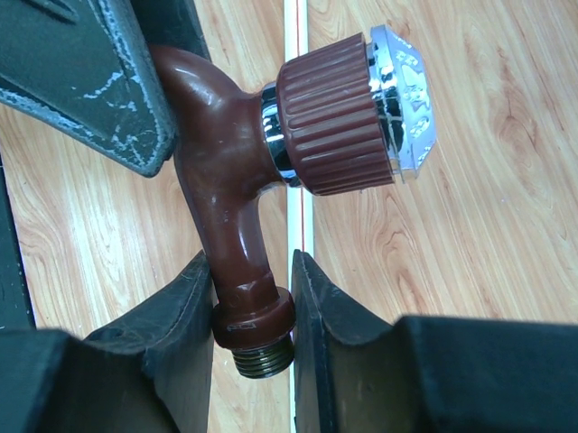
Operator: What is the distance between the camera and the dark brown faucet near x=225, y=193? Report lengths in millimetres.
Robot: About 103 mm from the camera.
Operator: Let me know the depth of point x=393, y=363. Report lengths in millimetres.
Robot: Roughly 44 mm from the viewpoint.
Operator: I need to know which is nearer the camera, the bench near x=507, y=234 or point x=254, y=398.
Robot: Point x=254, y=398 is closer to the camera.
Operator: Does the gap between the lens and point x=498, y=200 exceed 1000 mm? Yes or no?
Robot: no
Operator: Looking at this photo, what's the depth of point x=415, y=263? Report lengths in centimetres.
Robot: The camera is 41.9 cm from point x=415, y=263.
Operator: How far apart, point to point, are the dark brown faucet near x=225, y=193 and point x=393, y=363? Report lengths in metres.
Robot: That's roughly 0.069 m.
